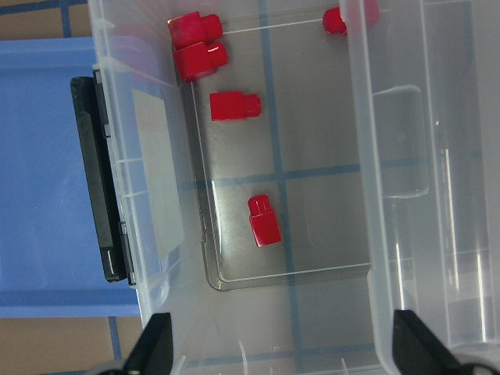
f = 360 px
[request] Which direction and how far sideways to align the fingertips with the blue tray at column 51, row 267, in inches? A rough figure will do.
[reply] left 11
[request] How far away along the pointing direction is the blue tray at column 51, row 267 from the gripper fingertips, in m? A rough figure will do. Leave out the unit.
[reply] 0.30
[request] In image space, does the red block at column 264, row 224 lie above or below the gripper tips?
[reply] above
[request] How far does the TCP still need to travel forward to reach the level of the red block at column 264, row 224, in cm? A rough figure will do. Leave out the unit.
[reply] 26
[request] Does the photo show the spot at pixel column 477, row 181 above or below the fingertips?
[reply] above
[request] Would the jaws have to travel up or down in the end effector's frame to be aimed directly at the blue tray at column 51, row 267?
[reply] down
